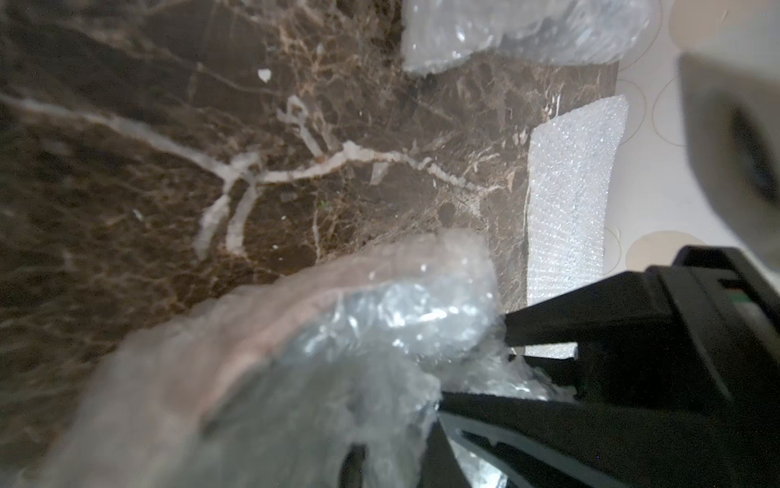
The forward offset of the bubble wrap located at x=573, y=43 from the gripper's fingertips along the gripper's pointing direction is 6.7 cm.
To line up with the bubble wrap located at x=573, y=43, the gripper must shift right.
